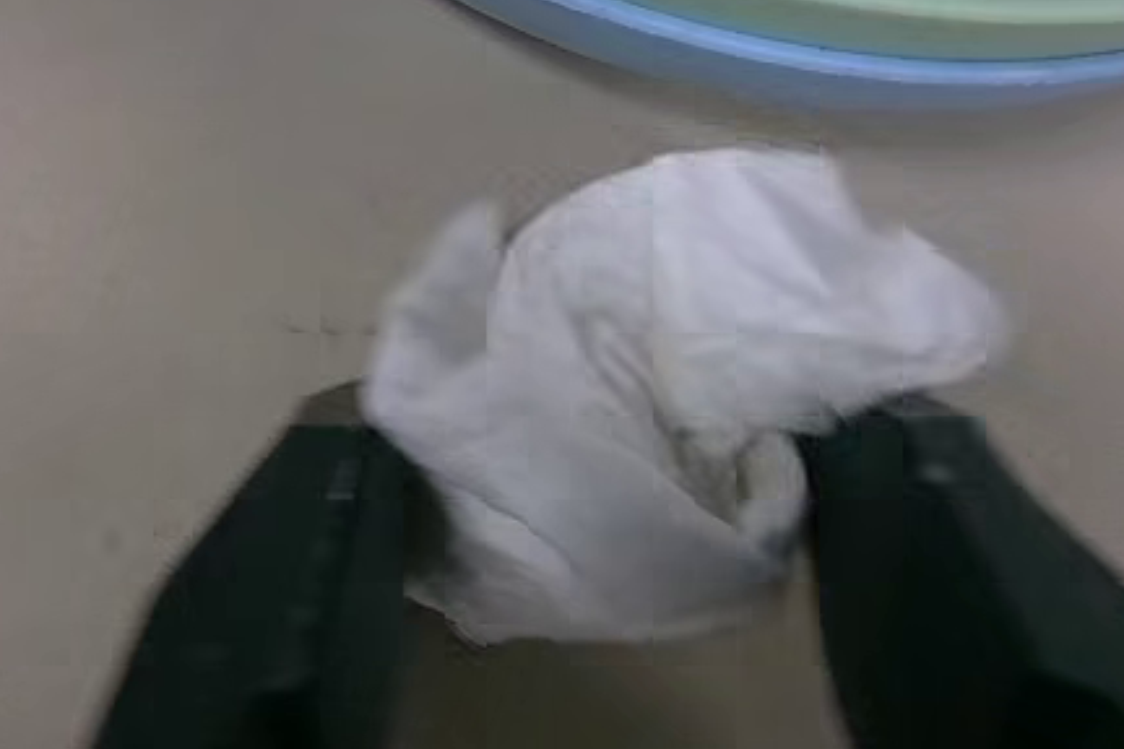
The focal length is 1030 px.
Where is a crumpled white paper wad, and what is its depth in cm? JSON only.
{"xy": [667, 344], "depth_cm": 8.4}
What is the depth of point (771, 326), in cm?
8.3
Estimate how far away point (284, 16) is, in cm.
13.5
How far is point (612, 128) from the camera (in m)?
0.132
